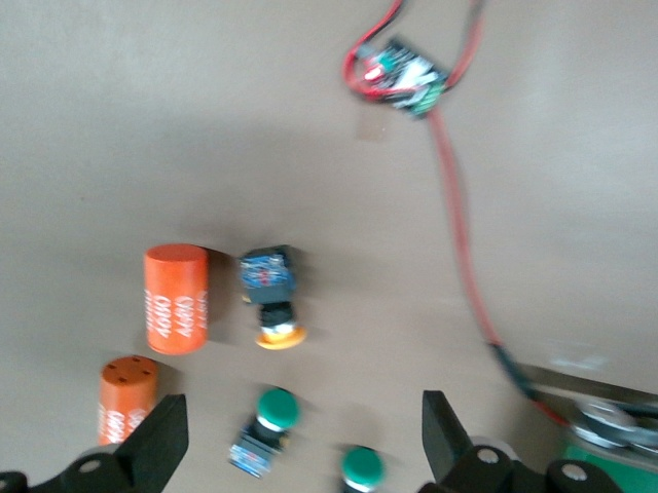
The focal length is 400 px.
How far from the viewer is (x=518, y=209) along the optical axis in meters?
0.295

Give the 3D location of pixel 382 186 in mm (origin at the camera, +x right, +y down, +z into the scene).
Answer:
(39, -49, 303)

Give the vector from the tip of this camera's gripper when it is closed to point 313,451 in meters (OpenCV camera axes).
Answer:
(-0.008, 0.133, 0.221)

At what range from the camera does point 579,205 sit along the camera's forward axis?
0.289 m

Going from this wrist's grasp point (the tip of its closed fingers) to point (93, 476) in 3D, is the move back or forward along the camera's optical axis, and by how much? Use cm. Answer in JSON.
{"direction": "back", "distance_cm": 6.6}

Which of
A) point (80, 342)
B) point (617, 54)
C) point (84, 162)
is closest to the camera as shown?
point (617, 54)

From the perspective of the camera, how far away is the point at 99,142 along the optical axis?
32.2 cm

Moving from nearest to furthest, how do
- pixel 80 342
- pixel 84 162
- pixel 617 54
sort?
pixel 617 54
pixel 84 162
pixel 80 342

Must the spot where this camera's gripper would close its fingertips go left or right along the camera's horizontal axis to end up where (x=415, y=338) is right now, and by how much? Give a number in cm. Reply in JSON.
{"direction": "right", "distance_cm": 8.1}

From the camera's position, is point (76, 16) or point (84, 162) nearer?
point (76, 16)

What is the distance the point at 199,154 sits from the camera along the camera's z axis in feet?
1.033

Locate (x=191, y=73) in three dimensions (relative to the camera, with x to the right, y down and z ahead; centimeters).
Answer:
(-10.6, -13.4, 29.7)

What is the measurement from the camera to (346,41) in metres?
0.278

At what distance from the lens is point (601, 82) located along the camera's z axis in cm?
26.5

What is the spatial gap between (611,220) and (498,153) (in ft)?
0.318

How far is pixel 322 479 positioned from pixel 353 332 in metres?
0.168

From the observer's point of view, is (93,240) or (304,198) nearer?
(304,198)

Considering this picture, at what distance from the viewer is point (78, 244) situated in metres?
0.352

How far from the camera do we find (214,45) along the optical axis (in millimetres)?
290

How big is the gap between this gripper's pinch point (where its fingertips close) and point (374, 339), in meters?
0.184

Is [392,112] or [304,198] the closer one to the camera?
[392,112]

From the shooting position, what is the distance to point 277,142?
30.4cm

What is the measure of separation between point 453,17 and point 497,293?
0.665 feet

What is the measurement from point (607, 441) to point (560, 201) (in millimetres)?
166

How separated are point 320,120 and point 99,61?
178 millimetres

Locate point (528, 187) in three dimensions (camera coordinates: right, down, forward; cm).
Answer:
(14.4, -4.6, 29.0)

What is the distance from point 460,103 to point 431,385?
0.232 meters
